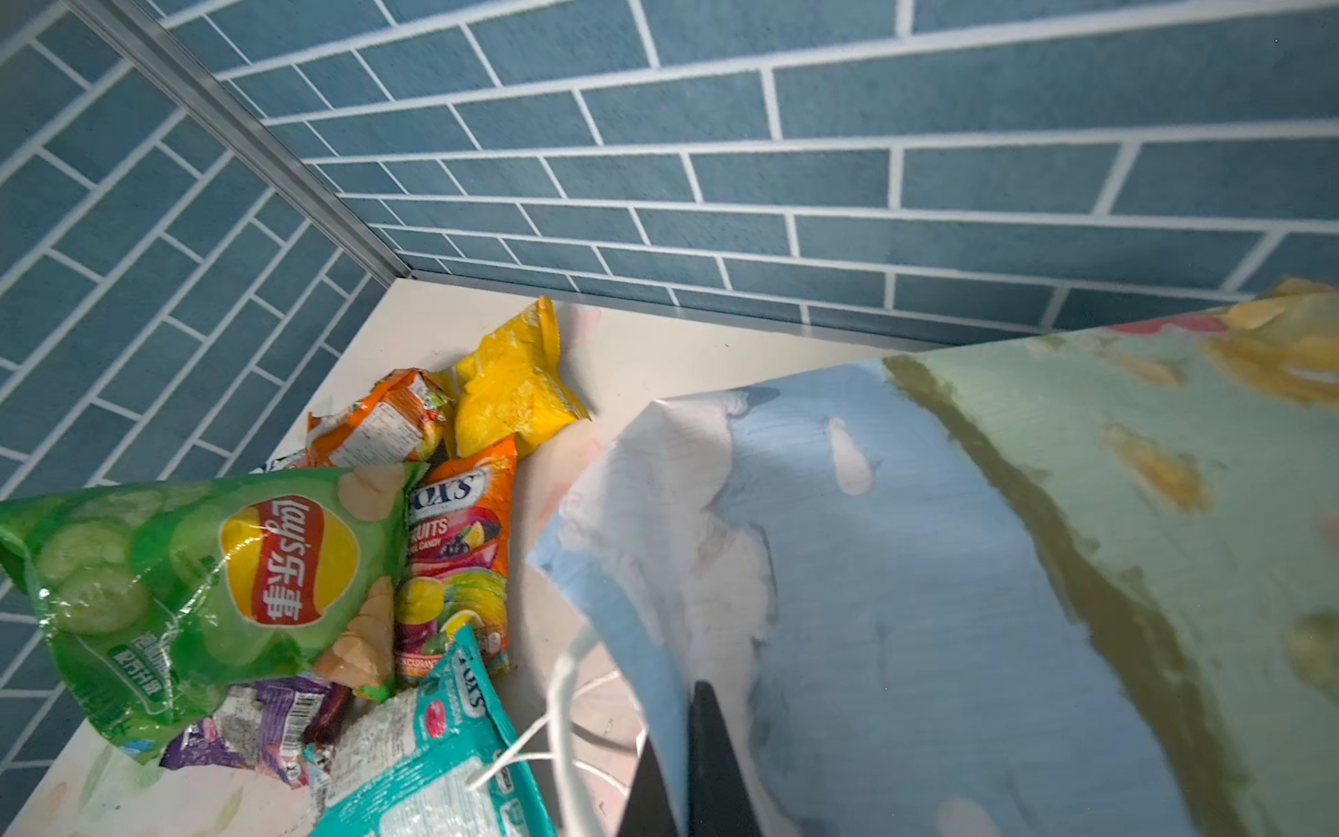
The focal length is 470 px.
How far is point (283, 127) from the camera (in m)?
0.458
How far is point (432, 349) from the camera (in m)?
0.501
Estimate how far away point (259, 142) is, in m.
0.478
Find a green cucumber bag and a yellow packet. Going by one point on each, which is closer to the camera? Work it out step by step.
Green cucumber bag: pixel (192, 588), depth ≈ 25.6 cm
Yellow packet: pixel (513, 396), depth ≈ 37.9 cm
Comparison: 25.6 < 37.9
Closer: green cucumber bag
